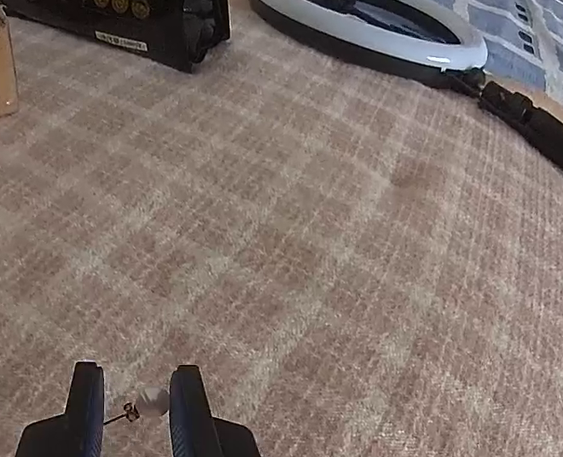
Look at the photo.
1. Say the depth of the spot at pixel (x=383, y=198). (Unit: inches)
around 12 in
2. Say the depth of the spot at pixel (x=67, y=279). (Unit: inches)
around 9 in
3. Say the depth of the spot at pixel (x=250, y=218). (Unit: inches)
around 11 in
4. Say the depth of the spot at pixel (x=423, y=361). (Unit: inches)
around 9 in
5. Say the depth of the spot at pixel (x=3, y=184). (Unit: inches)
around 10 in
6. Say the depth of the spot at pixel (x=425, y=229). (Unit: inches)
around 12 in
